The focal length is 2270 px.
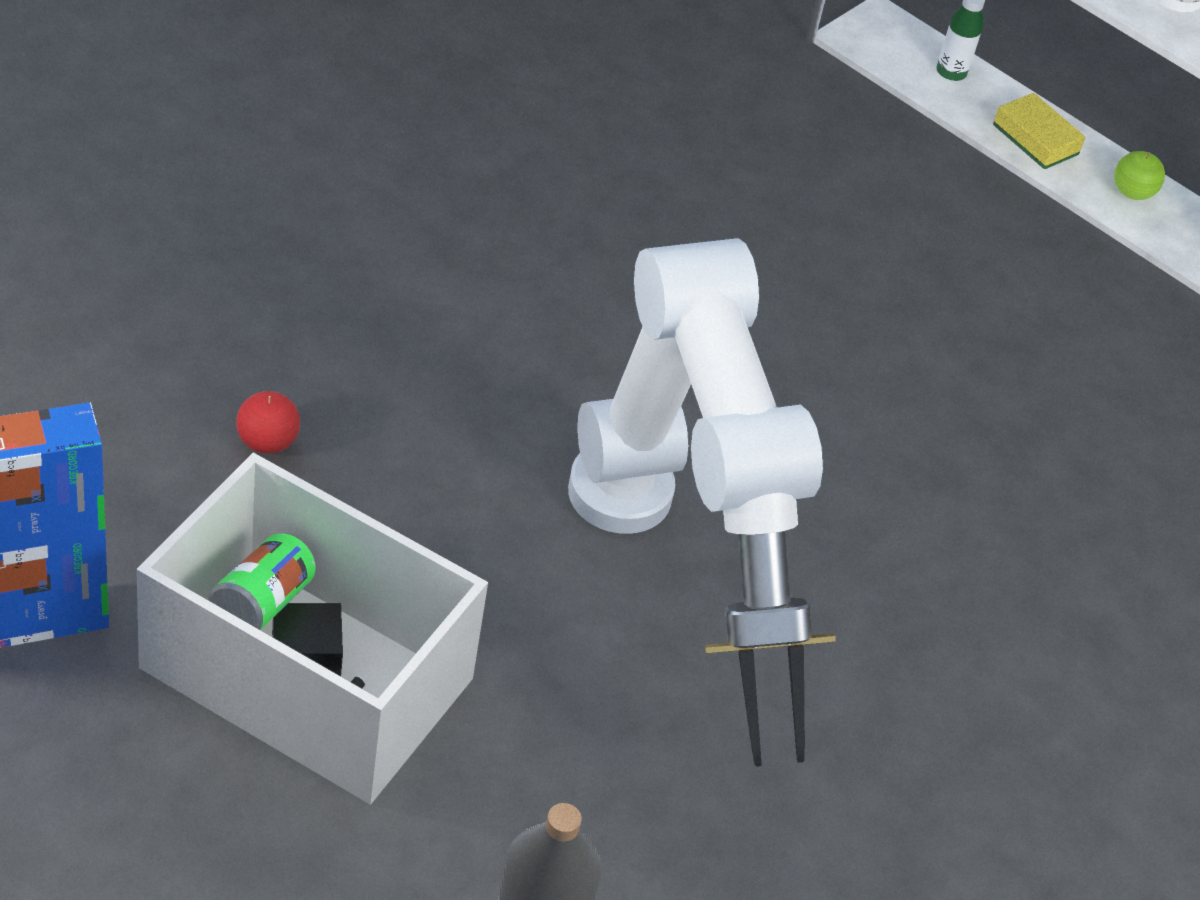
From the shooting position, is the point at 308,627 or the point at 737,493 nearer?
the point at 737,493

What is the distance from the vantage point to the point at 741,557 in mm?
2265

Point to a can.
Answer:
(266, 580)

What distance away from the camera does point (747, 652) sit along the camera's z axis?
227.1 centimetres

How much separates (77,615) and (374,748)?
384 millimetres

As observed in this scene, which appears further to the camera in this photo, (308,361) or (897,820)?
(308,361)

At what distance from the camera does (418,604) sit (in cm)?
243.8

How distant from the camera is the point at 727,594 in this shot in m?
2.619

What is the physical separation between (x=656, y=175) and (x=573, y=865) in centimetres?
130.3

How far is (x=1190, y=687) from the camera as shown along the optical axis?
2.620m

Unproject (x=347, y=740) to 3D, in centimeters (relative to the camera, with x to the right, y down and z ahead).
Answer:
(-25.7, 29.6, 230.8)

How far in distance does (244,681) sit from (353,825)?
18.7 centimetres

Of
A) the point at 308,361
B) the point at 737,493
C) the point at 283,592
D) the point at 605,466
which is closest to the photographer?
the point at 737,493

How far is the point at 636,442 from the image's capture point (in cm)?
256.2

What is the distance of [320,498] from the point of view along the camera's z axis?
2410 mm

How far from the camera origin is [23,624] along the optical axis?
241.5 cm

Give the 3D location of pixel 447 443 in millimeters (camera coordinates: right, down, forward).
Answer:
(-183, -8, 2717)

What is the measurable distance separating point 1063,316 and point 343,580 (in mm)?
1094
